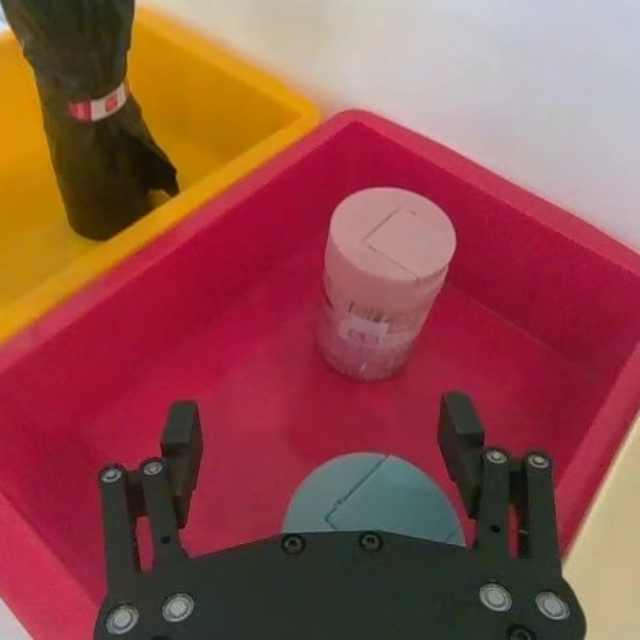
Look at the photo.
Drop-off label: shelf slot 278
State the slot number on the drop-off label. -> Slot 278
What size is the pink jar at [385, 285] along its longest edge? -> 8.9 cm
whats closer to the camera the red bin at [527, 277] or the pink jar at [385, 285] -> the pink jar
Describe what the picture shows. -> A black gripper is over a pinkish-red bin holding a pink-lidded container and an object with a round blue-grey top, next to a yellow bin with a black wrapped item that has a red and white band.
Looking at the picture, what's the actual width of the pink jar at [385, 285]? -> 4.6 cm
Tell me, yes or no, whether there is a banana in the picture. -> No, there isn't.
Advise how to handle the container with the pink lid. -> Grip it gently around its sides and keep it upright so nothing spills.
